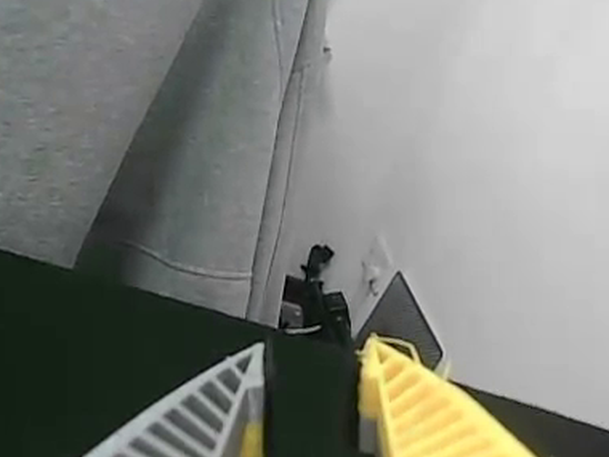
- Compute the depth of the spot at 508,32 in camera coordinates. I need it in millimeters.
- 1430mm
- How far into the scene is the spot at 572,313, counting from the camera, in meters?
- 1.027m
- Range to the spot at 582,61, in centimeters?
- 119.6cm
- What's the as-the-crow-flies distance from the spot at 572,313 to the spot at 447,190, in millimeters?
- 457mm
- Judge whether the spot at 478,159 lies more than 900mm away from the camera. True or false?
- true
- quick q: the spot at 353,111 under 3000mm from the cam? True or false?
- true
